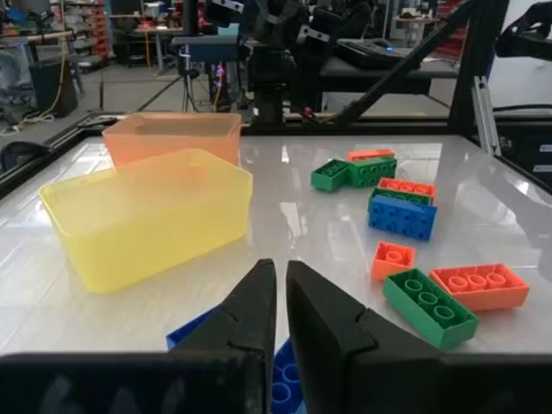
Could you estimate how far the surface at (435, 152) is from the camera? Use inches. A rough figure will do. The camera is 23 in from the surface at (435, 152).
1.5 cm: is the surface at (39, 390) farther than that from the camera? Yes
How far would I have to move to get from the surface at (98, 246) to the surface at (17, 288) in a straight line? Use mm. Just about 101 mm.
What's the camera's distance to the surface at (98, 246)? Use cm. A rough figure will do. It's 29 cm away.
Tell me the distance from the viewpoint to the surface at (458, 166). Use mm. 554 mm.
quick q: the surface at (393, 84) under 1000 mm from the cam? Yes
